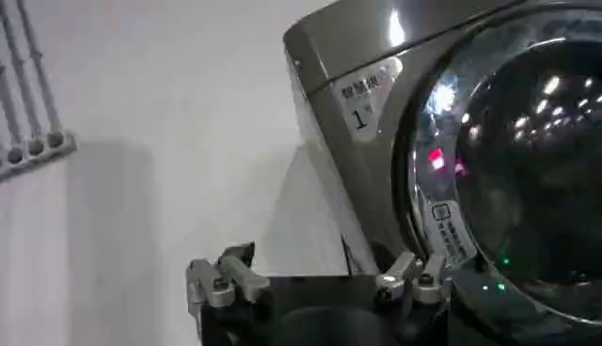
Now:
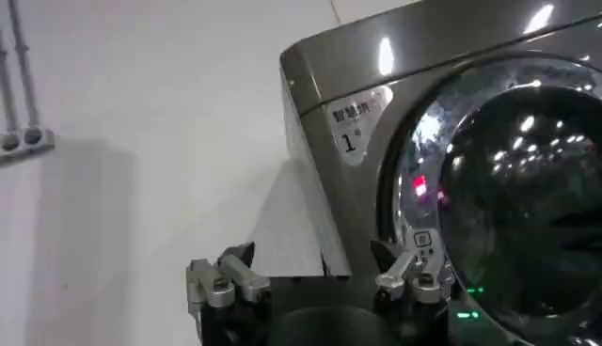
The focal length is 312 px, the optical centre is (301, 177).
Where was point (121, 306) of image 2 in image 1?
[151, 297]
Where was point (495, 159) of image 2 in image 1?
[516, 125]
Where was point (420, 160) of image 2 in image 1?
[436, 132]
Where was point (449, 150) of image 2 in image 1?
[465, 120]
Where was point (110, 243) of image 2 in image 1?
[135, 238]
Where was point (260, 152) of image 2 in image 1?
[273, 139]
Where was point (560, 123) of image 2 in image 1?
[588, 82]
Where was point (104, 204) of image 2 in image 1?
[127, 201]
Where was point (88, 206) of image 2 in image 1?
[112, 203]
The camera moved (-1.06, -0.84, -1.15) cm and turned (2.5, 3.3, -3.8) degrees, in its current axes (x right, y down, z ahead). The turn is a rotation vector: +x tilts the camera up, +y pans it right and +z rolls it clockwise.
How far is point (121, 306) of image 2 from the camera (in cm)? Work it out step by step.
Same point in image 1: (151, 297)
Lens distortion: small
Without the rotation = (151, 297) rotated by (-2.5, -3.3, 3.8) degrees = (117, 306)
Shift in x = 117 - 121 = -4 px, too small to triangulate
Depth ≈ 122.1 cm
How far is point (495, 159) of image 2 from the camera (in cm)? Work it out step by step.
Same point in image 1: (516, 125)
Lens distortion: small
Without the rotation = (516, 125) rotated by (-2.5, -3.3, 3.8) degrees = (492, 154)
Shift in y = 154 - 159 = -5 px, too small to triangulate
Depth ≈ 54.6 cm
